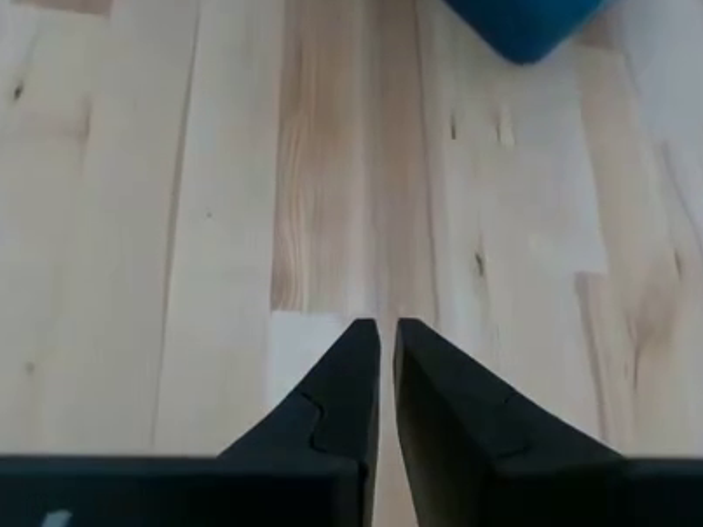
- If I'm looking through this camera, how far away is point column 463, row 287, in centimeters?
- 27.4 cm
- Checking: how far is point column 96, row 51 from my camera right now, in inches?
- 10.5 in
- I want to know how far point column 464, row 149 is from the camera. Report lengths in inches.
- 11.9 in
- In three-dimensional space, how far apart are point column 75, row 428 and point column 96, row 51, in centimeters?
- 17.7 cm
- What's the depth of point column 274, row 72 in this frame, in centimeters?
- 28.8 cm
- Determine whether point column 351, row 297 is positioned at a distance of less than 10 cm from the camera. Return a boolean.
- false
